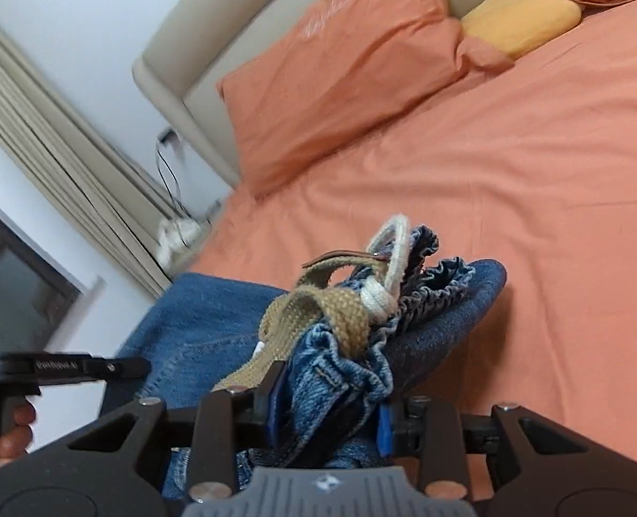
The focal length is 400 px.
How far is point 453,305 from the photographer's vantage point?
6.48 inches

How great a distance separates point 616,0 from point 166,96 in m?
1.26

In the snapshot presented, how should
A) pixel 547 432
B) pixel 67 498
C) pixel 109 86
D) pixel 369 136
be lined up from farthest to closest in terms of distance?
pixel 109 86 → pixel 369 136 → pixel 547 432 → pixel 67 498

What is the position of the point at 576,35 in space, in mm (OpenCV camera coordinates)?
(384, -350, 441)

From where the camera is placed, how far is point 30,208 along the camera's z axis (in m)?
1.29

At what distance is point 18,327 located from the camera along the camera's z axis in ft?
4.16

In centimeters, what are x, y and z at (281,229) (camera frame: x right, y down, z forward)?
(-6.6, -5.3, 70.6)

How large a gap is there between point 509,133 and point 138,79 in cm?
121.2

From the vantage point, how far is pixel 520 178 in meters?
0.33

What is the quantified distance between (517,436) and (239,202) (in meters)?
1.11

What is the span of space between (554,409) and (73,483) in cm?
20.9

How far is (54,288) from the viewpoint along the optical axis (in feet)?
4.53

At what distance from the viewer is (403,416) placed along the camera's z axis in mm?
89

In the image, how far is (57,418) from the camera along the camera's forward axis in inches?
45.02

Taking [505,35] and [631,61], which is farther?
[505,35]

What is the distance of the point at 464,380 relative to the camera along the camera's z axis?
0.752 feet

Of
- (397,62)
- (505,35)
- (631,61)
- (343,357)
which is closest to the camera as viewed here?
(343,357)

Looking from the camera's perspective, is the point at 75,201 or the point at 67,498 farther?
the point at 75,201

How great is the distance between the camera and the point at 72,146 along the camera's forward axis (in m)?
1.36

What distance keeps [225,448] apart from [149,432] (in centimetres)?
1.8

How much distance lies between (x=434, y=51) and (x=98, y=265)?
1.45 meters

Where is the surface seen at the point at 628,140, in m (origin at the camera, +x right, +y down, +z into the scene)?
(0.257, -0.105, 0.249)

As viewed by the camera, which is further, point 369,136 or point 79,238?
point 79,238
